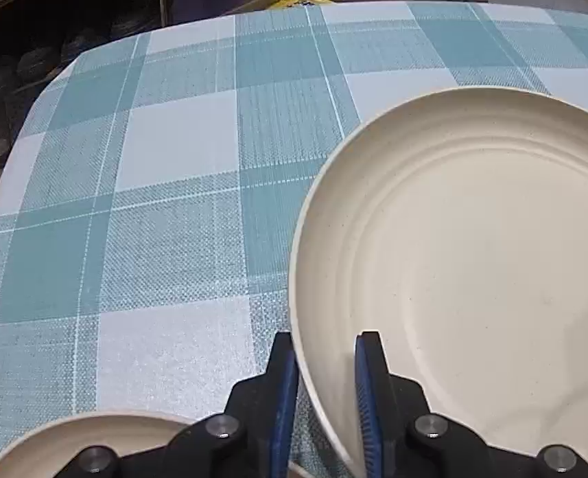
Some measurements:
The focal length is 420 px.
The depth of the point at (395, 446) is 0.07m.
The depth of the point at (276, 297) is 0.19m.
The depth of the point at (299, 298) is 0.13m.
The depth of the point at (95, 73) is 0.30m.
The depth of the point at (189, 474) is 0.06m.
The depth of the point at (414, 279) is 0.15m.
